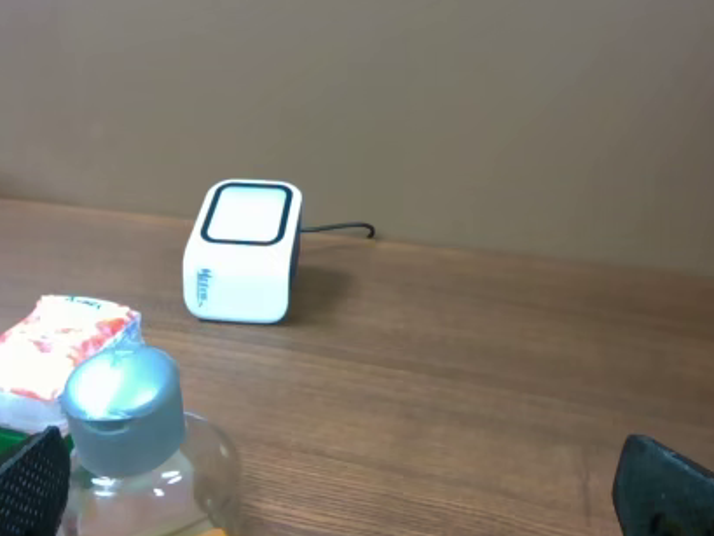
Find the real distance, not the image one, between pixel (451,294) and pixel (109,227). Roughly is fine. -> Best guess: 40 cm.
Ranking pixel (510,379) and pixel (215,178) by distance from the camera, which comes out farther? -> pixel (215,178)
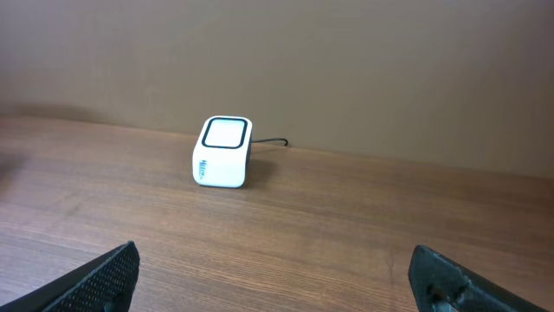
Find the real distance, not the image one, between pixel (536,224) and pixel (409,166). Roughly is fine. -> Best guess: 21 cm.
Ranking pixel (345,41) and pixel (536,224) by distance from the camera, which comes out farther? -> pixel (345,41)
